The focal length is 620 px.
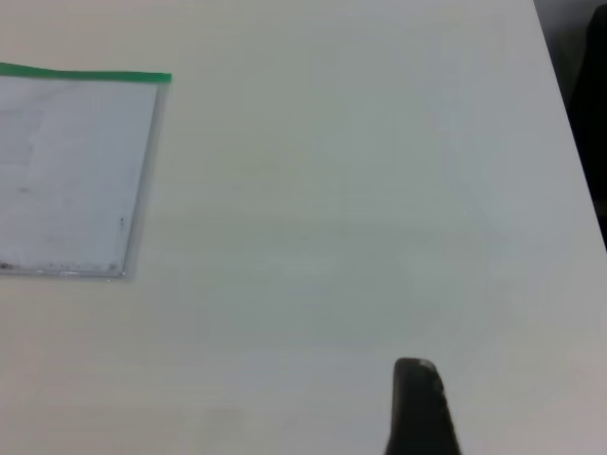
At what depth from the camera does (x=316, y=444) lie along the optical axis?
1.477 ft

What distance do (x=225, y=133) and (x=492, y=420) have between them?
0.35 meters

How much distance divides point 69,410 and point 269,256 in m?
0.19

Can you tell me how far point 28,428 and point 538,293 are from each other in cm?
40.9

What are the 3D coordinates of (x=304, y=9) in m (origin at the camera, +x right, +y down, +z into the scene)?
(0.001, -0.245, 0.705)

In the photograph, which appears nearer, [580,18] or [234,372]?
[234,372]

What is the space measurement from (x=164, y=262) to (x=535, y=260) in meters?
0.32

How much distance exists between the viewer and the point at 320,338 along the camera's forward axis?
0.49 metres

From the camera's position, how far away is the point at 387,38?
0.68 m

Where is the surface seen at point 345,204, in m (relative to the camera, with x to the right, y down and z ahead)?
(0.038, -0.021, 0.564)

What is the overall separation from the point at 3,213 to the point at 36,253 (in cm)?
5.4

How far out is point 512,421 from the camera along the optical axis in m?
0.46

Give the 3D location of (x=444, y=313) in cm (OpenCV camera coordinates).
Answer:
(11.5, 7.0, 50.9)

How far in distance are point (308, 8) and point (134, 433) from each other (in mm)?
487

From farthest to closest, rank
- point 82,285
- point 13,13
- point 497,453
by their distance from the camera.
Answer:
point 13,13 > point 82,285 > point 497,453

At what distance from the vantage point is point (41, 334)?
0.49m

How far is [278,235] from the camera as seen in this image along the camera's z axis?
54.5 centimetres

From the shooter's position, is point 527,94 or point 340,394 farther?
point 527,94

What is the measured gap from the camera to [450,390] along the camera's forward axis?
1.557 ft

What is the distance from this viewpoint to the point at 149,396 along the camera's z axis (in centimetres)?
46.6

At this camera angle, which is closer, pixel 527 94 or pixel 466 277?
pixel 466 277

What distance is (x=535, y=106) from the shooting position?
63.6cm

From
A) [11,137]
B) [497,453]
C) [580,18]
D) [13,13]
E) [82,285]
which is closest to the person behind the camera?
[497,453]
